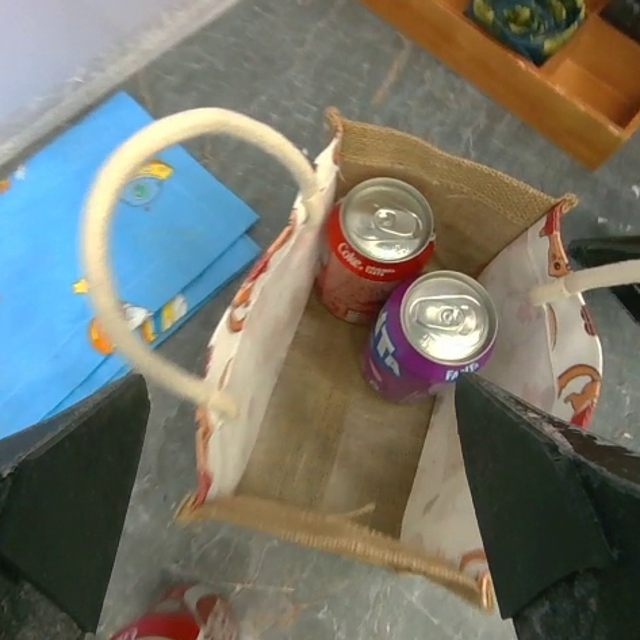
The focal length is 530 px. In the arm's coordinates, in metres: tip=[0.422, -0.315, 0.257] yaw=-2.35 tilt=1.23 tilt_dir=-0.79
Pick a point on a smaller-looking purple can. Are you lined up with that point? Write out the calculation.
Smaller-looking purple can: at (436, 328)
Where the gripper would land if lowered straight down: (292, 457)
Gap right in the picture ≈ 0.077 m
Gap up in the picture ≈ 0.058 m
Picture right, in the arm's axes = (cos(yaw), sin(yaw)) = (cos(-2.35), sin(-2.35)) = (-0.703, -0.711)
Picture up, in the arm's axes = (-sin(yaw), cos(yaw)) = (0.711, -0.703)
Move = gap right × picture right + gap up × picture up = 0.077 × (-0.703, -0.711) + 0.058 × (0.711, -0.703) = (-0.013, -0.096) m
Goal = tip + move = (0.422, -0.315) + (-0.013, -0.096) = (0.409, -0.411) m
Distance to move = √((-0.013)² + (-0.096)²) = 0.097 m
Lined up (within 0.02 m)? 0.097 ≥ 0.02, so no
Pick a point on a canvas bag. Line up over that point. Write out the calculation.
Canvas bag: at (321, 464)
Where the gripper would land if lowered straight down: (292, 457)
Gap right in the picture ≈ 0.020 m
Gap up in the picture ≈ -0.005 m
Picture right, in the arm's axes = (cos(yaw), sin(yaw)) = (cos(-2.35), sin(-2.35)) = (-0.703, -0.711)
Picture up, in the arm's axes = (-sin(yaw), cos(yaw)) = (0.711, -0.703)
Move = gap right × picture right + gap up × picture up = 0.020 × (-0.703, -0.711) + (-0.005) × (0.711, -0.703) = (-0.018, -0.011) m
Goal = tip + move = (0.422, -0.315) + (-0.018, -0.011) = (0.404, -0.326) m
Distance to move = √((-0.018)² + (-0.011)²) = 0.021 m
Lined up already (within 0.02 m)? 0.021 ≥ 0.02, so no
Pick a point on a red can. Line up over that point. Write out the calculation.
Red can: at (378, 248)
Where the gripper would land if lowered straight down: (292, 457)
Gap right in the picture ≈ 0.047 m
Gap up in the picture ≈ 0.104 m
Picture right, in the arm's axes = (cos(yaw), sin(yaw)) = (cos(-2.35), sin(-2.35)) = (-0.703, -0.711)
Picture up, in the arm's axes = (-sin(yaw), cos(yaw)) = (0.711, -0.703)
Move = gap right × picture right + gap up × picture up = 0.047 × (-0.703, -0.711) + 0.104 × (0.711, -0.703) = (0.041, -0.107) m
Goal = tip + move = (0.422, -0.315) + (0.041, -0.107) = (0.463, -0.422) m
Distance to move = √(0.041² + (-0.107)²) = 0.115 m
Lined up already (within 0.02 m)? 0.115 ≥ 0.02, so no
